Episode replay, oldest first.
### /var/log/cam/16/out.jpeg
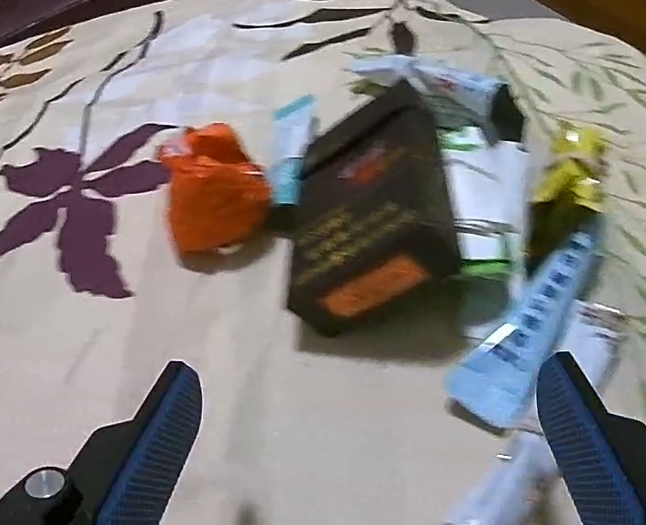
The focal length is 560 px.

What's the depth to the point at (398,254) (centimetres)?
15.5
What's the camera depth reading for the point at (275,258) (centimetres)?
21.2
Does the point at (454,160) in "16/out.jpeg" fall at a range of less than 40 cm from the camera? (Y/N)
Y
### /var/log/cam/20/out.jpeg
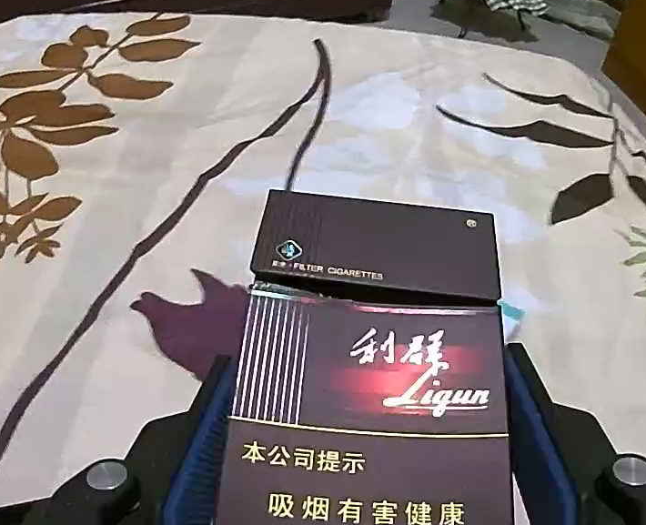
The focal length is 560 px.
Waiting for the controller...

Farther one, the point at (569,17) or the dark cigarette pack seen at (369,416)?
point at (569,17)
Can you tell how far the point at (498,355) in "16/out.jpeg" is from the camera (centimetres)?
16.1
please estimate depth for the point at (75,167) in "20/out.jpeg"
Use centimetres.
24.3
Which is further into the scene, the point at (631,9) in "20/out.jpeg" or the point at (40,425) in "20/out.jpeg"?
point at (631,9) in "20/out.jpeg"
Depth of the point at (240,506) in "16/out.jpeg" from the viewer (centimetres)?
14.7
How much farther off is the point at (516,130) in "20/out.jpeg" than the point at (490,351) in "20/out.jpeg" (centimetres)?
21.4
